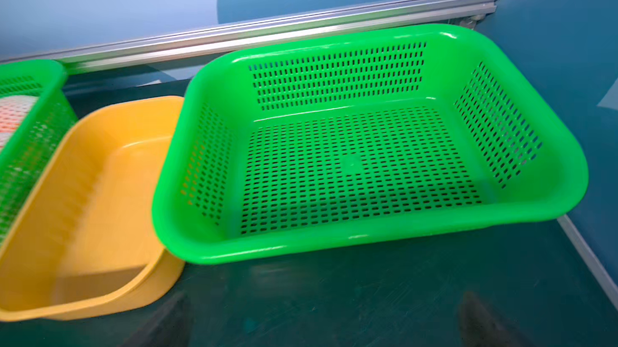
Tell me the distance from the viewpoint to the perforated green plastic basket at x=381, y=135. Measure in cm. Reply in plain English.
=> The distance from the camera to the perforated green plastic basket at x=381, y=135 is 39.6 cm.
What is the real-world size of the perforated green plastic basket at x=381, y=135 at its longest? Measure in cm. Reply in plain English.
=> The physical length of the perforated green plastic basket at x=381, y=135 comes to roughly 37.6 cm.
